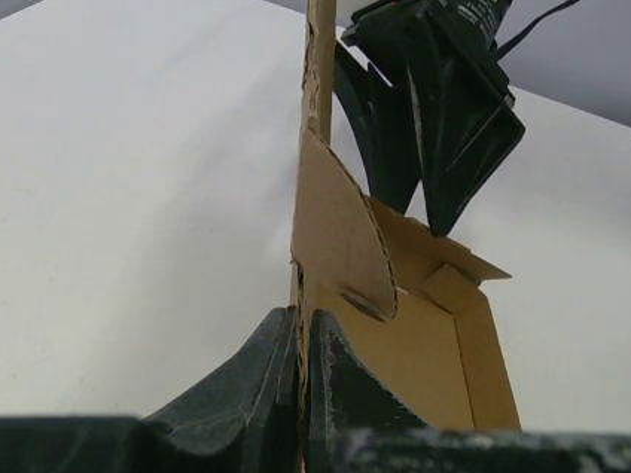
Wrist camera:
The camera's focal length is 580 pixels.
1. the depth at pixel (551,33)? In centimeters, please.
66.8
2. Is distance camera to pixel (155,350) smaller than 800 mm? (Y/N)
Y
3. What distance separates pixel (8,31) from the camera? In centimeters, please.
56.8
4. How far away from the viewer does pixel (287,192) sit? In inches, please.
18.4
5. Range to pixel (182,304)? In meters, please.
0.370
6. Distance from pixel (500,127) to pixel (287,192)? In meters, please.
0.189
